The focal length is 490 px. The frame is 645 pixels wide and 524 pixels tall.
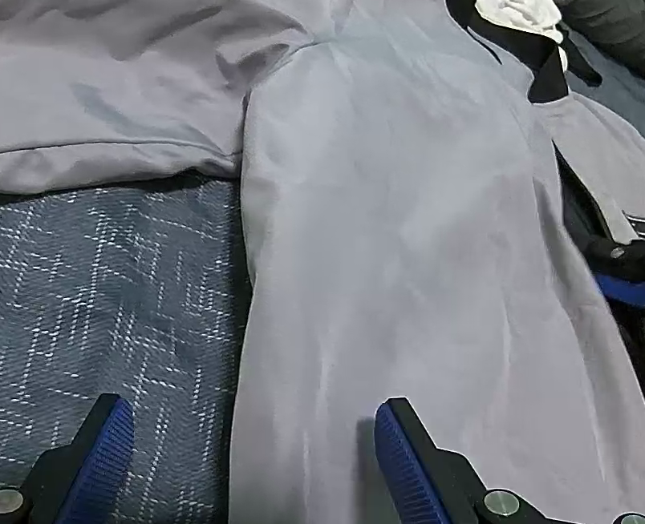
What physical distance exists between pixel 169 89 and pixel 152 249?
0.070m

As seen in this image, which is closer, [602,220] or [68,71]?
[68,71]

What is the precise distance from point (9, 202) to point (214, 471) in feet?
0.343

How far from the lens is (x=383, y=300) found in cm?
16.3

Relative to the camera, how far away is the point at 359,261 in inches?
6.55

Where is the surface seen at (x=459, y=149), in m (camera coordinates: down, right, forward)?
(-0.056, 0.069, 0.235)

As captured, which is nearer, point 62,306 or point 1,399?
point 1,399

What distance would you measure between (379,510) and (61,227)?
12.5cm

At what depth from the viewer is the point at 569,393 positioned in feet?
0.603

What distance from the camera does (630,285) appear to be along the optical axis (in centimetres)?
25.7

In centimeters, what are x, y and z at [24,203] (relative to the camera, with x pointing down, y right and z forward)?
(-1.9, -9.3, 13.3)

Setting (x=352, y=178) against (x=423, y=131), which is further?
(x=423, y=131)

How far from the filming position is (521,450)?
0.159m

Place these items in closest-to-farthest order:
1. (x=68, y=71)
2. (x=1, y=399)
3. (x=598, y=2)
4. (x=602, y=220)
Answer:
(x=1, y=399), (x=68, y=71), (x=602, y=220), (x=598, y=2)

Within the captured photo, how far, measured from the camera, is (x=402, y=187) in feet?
0.651

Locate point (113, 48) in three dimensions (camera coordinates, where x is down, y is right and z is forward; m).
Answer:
(-0.086, -0.081, 0.170)

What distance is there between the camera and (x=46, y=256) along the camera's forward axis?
0.129 m

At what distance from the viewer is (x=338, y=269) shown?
0.159 meters

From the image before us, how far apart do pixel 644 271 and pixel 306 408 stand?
22.6cm

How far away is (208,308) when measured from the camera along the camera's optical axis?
0.152m

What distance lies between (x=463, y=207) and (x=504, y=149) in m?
0.062

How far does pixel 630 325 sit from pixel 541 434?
0.522 feet

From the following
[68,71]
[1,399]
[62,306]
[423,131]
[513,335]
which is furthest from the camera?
[423,131]
